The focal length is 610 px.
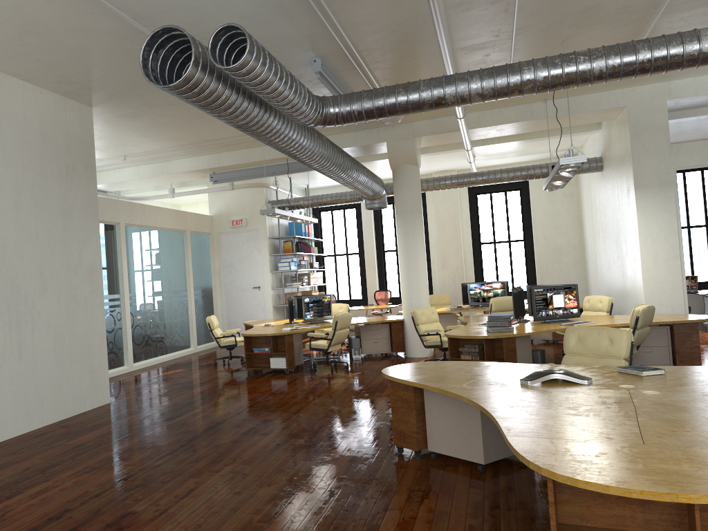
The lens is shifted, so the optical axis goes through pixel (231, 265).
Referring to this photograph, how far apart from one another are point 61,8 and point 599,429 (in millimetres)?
5645

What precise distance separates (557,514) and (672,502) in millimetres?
483

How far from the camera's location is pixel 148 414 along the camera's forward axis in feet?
26.6

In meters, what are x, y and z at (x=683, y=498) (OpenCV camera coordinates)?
(1.74, 0.90, 2.36)

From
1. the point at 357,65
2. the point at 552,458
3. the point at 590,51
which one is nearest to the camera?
the point at 552,458

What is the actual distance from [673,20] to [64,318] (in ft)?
27.7

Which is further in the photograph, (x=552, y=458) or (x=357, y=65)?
(x=357, y=65)

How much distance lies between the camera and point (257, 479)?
5156 millimetres

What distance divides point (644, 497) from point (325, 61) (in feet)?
21.5

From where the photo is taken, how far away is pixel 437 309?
14.0 meters

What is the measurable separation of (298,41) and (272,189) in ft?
28.7

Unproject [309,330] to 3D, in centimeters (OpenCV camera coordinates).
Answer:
(140, 116, 1101)

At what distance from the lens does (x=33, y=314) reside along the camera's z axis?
25.5ft

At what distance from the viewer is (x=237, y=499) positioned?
4711mm

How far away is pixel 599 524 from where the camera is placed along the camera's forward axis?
295 centimetres

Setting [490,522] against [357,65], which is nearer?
[490,522]

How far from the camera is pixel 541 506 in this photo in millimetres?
4187

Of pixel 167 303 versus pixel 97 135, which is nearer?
pixel 97 135

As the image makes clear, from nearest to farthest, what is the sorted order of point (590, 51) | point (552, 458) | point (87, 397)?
1. point (552, 458)
2. point (590, 51)
3. point (87, 397)

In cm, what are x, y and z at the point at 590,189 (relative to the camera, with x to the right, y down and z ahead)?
(844, -180, 1441)

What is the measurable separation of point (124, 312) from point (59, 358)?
4.29 m

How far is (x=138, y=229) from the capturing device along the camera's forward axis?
13.3 meters

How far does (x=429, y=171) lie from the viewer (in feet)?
57.4
